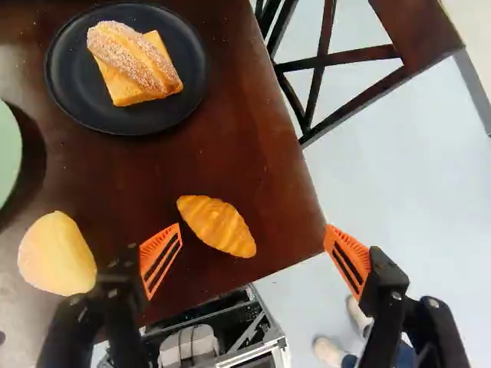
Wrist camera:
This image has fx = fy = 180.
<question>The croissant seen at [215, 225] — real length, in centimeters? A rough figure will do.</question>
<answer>Best guess, 13 centimeters.</answer>
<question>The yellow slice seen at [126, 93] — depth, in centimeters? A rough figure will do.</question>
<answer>28 centimeters, roughly.</answer>
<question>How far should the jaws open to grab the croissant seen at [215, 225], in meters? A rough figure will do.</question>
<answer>Around 0.07 meters, I'd say.</answer>
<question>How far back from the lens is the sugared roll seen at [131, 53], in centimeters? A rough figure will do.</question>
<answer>I'd say 24 centimeters.</answer>
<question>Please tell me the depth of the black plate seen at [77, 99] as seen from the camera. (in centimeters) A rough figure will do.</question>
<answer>Roughly 28 centimeters from the viewpoint.</answer>
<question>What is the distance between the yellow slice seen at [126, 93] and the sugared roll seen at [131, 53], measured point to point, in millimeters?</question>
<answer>About 66 millimeters, straight-line.</answer>
